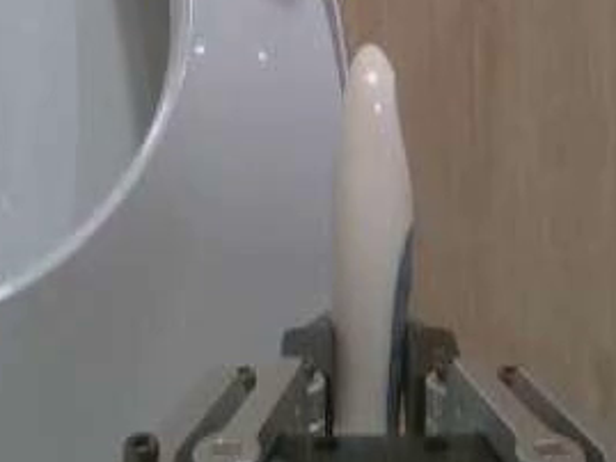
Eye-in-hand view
> Depth estimate for the toilet brush at (x=369, y=202), please. [mm] A rough figure will do.
182
> Which is further off, the point at (x=328, y=369) or the point at (x=477, y=65)?
point at (x=477, y=65)
> What distance separates the point at (x=376, y=328) from the camera (mm)? A rough figure will do.
179
> In this image, which is closer: the point at (x=79, y=266) or the point at (x=333, y=405)?
point at (x=333, y=405)
> Distance of the point at (x=85, y=417) from the lens (mm)? A rough figure will do.
269
> Distance between the point at (x=328, y=369) and the toilet brush at (x=369, y=202) please
[mm] A rough figure will do.
31
